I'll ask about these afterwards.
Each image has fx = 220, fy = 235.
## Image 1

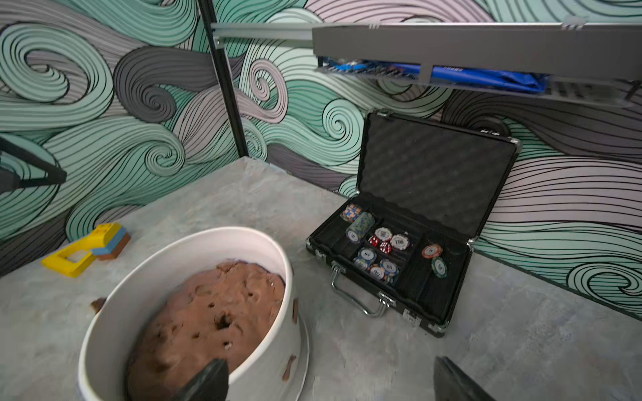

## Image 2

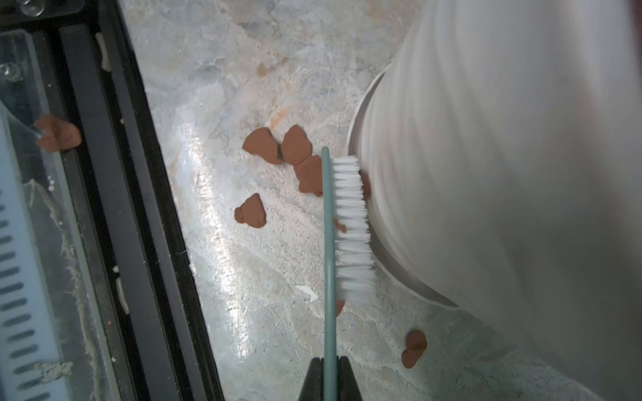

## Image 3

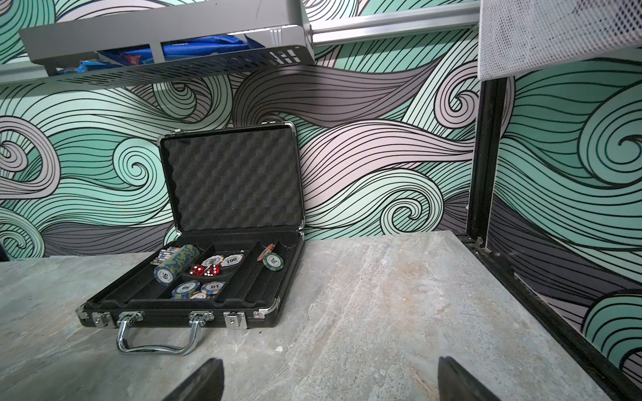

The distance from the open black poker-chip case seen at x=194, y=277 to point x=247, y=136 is 0.247 m.
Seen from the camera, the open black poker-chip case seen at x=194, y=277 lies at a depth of 0.352 m.
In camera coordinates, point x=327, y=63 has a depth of 0.428 m.
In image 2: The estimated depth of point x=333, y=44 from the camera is 0.187 m.
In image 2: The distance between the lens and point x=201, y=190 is 0.183 m.
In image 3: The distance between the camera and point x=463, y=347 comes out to 0.238 m.
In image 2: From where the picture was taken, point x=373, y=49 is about 0.190 m away.
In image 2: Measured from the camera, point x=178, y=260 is 0.183 m away.
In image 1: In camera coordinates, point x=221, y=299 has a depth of 0.284 m.
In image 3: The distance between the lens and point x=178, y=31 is 0.286 m.
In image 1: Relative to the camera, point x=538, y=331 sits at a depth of 0.366 m.
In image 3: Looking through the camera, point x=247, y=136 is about 0.433 m away.
